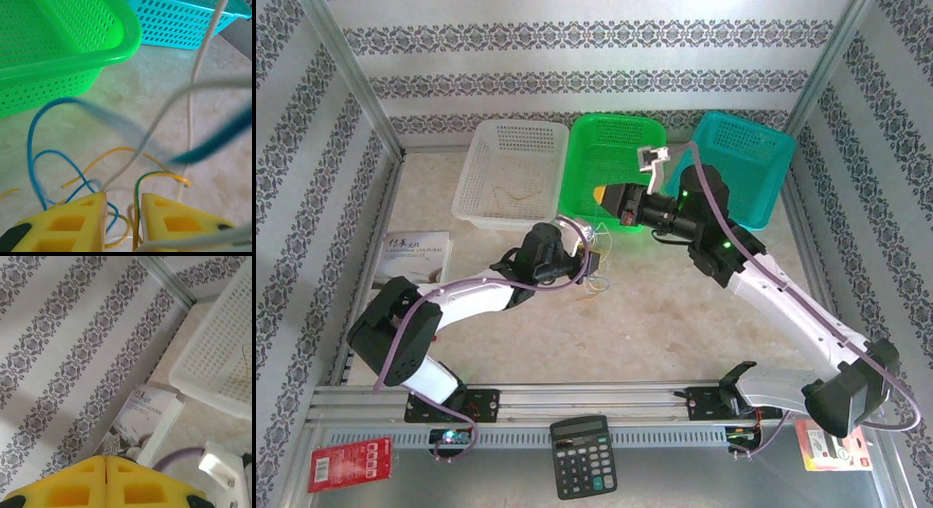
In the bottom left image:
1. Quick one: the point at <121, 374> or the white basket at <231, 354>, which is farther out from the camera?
point at <121, 374>
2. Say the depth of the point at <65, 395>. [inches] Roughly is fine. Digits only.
29
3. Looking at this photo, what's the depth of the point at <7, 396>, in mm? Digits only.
653
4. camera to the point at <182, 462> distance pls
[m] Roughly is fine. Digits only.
0.53
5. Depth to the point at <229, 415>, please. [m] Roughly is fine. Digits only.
0.51
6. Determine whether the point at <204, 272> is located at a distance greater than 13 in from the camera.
Yes
